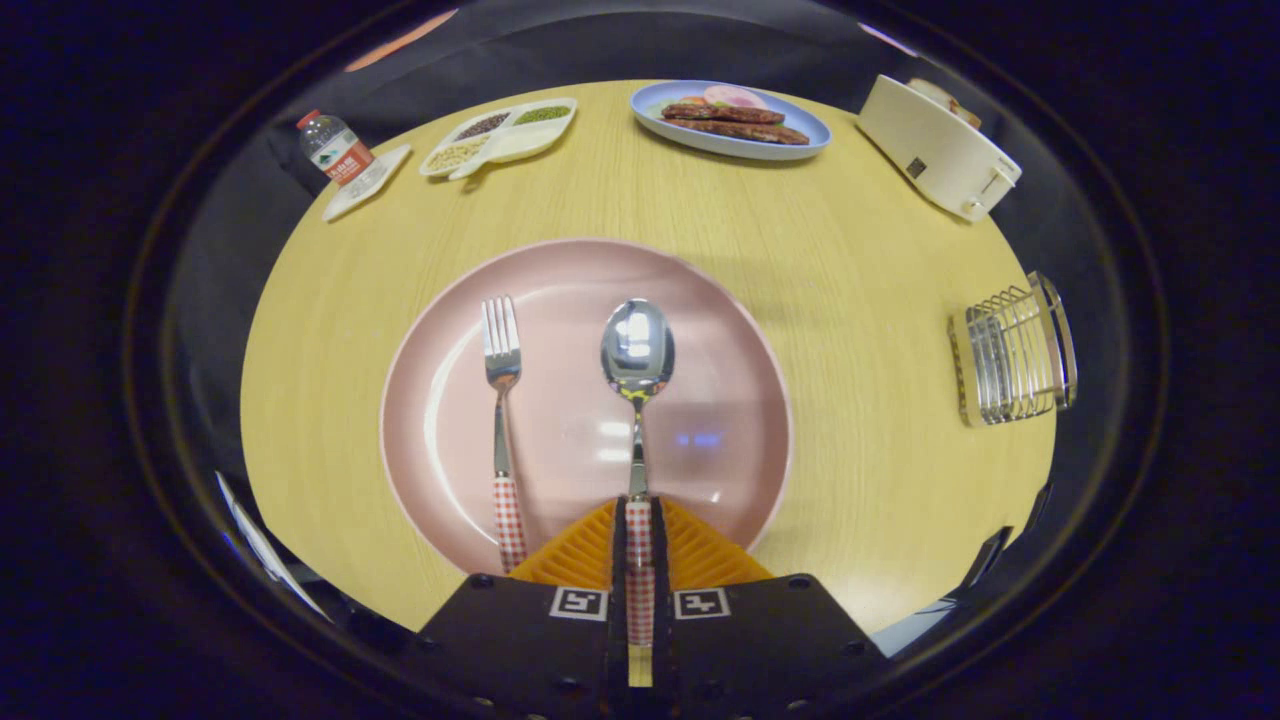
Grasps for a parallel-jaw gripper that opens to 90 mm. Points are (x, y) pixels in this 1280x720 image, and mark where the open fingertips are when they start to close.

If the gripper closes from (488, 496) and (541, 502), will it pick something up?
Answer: Yes

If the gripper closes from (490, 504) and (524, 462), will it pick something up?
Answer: No

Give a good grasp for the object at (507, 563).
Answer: [[481, 497], [545, 500]]

